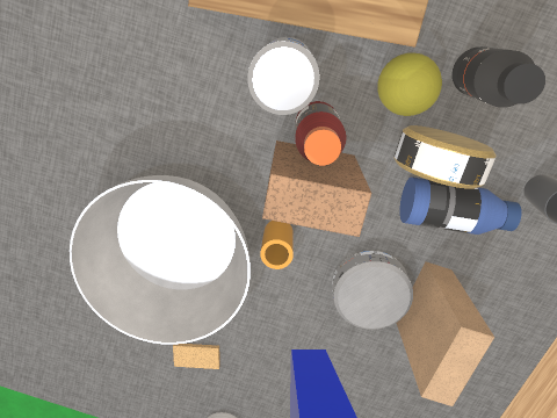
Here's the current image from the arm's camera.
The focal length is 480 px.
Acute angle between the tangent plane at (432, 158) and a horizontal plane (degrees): 30 degrees
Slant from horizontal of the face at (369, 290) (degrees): 0 degrees
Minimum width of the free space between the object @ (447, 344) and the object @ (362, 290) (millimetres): 5 mm
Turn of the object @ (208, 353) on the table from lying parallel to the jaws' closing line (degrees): 1 degree
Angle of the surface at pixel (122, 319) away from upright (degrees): 8 degrees
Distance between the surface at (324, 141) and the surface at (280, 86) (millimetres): 65 mm
